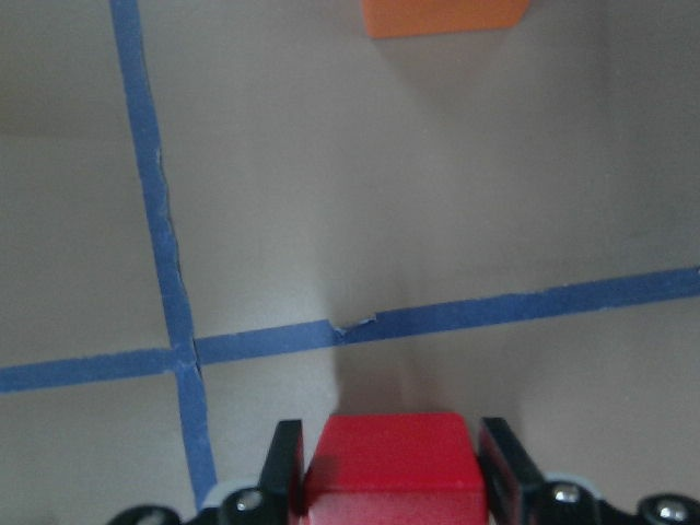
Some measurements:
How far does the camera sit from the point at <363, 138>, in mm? Somewhere near 173 mm.
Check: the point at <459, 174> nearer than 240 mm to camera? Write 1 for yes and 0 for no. 1
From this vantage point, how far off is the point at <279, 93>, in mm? It's 175 mm away.
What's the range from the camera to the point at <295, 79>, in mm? That's 174 mm.
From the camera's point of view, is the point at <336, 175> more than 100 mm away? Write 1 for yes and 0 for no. 1
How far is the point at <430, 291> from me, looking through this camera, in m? Roughly 0.175 m.
